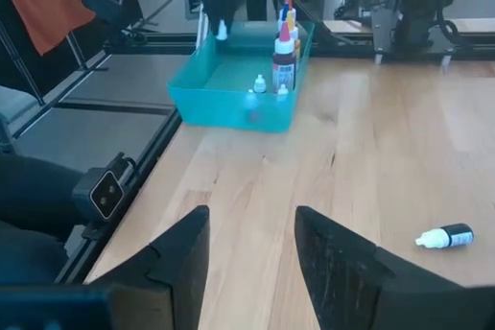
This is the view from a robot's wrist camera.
**Question:** In a depth map where nearer surfaces are rendered brighter, which of the tiny bottle seen at (260, 82) or the small bottle seen at (452, 235) would appear brighter?
**Answer:** the small bottle

**Question:** A person facing toward the camera: which side of the small bottle seen at (452, 235) is the tiny bottle seen at (260, 82) on for them, right or left?
**Answer:** right

**Question:** A scan reads the image's pixels row by row starting from the bottom. Which does it reach first, the tiny bottle seen at (260, 82) or the small bottle seen at (452, 235)?
**Answer:** the small bottle

**Question:** Does nudging the small bottle seen at (452, 235) on its right side, as the camera sees it, move it closer or farther, relative to the white cap seen at (222, 35)?
**Answer:** closer

**Question:** If the photo were flipped upside down, which of the small bottle seen at (452, 235) or the white cap seen at (222, 35) would end up nearer the bottom edge?
**Answer:** the white cap

